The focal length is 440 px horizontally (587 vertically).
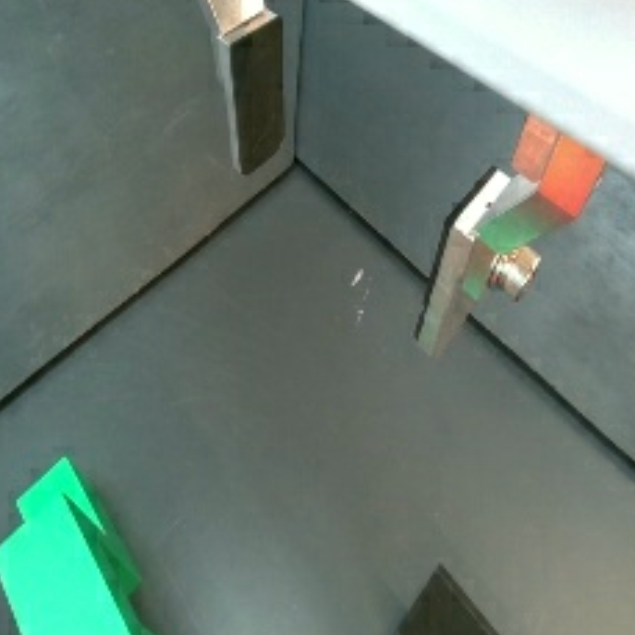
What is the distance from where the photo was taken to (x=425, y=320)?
13.3 centimetres

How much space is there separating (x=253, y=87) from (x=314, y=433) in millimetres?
200

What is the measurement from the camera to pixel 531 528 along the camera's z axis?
11.13 inches

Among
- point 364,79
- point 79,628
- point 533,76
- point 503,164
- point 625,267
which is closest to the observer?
point 533,76

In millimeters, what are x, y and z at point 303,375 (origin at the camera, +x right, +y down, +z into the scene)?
(-11, 33, 333)

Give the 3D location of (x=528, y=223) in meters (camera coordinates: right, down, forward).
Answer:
(0.049, -0.016, 0.101)

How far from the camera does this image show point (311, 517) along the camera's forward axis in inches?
11.17

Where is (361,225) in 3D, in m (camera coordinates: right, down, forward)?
(0.041, -0.064, 0.407)

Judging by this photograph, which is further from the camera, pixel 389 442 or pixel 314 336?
pixel 314 336

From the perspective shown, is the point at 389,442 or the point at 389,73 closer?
the point at 389,442

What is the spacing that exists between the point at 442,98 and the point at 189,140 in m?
0.210

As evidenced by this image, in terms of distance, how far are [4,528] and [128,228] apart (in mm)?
181

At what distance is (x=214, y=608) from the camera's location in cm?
25.8

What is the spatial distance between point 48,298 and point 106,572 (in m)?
0.201

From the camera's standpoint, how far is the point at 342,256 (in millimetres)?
389

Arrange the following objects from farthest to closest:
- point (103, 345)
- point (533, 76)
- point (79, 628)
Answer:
point (103, 345), point (79, 628), point (533, 76)

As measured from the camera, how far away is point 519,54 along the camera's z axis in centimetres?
6.6

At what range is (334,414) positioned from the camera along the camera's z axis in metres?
0.318

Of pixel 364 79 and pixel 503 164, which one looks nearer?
pixel 503 164

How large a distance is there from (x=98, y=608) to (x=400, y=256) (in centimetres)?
30.2

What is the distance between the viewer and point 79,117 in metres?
0.327

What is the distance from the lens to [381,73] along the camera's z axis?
357 millimetres
